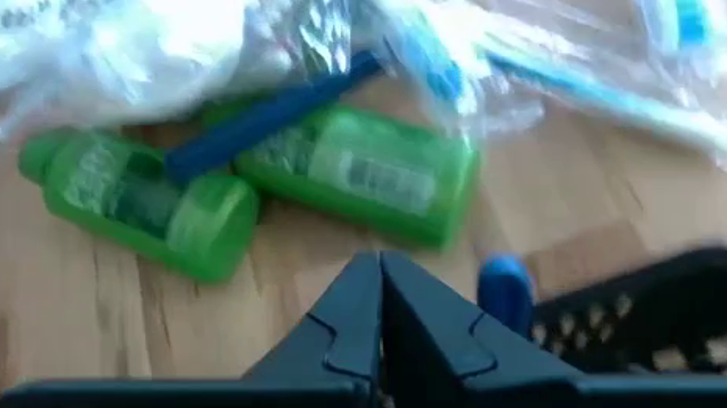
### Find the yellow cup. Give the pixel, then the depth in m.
I can't answer that: there isn't a yellow cup in the photo.

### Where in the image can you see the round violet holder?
I can't find the round violet holder in this picture.

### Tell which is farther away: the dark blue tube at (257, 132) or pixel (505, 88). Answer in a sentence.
Out of the dark blue tube at (257, 132) and pixel (505, 88), the one further from the camera is pixel (505, 88).

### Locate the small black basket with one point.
(673, 322)

